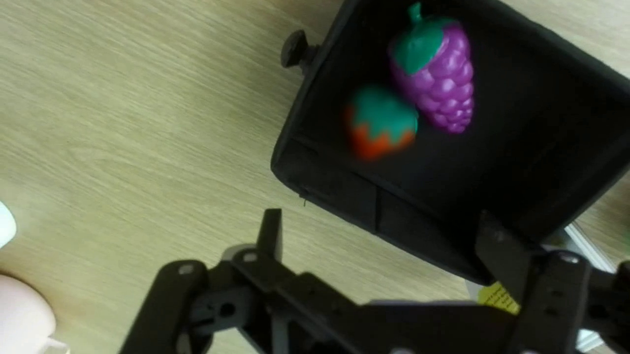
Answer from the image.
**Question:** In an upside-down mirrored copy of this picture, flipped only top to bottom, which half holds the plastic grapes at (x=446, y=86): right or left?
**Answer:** Right.

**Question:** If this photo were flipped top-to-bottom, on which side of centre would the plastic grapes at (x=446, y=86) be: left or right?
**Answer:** Right.

